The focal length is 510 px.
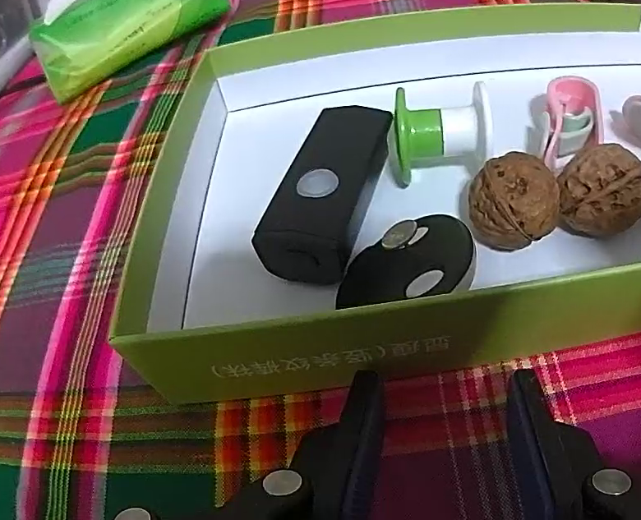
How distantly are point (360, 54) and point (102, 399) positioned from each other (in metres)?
0.170

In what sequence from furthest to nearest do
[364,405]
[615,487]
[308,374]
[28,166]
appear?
[28,166] > [308,374] > [364,405] > [615,487]

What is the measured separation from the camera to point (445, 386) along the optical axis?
12.7cm

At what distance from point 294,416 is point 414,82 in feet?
0.515

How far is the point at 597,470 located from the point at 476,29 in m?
0.188

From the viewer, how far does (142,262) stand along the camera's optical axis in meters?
0.137

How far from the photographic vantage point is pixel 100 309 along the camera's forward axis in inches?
6.81

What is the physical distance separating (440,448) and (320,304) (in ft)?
0.182

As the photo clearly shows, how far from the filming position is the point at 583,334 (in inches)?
4.64

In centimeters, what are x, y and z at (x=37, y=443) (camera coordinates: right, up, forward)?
(-9.9, -5.9, 14.4)

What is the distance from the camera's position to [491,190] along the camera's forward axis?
0.138 m

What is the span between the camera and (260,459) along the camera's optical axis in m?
0.126

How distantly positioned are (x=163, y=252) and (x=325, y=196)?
52mm

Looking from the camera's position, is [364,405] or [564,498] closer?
[564,498]

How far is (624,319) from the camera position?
4.45 inches

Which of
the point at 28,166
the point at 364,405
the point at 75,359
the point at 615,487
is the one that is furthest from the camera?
the point at 28,166

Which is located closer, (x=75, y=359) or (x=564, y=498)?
(x=564, y=498)

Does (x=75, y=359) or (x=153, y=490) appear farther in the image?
(x=75, y=359)

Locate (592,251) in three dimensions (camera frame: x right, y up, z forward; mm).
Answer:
(83, 3, 139)

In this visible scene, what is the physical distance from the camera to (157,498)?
0.410 feet

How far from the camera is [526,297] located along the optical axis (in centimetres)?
10.2

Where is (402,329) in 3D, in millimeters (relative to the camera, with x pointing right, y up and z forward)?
(18, -15, 110)
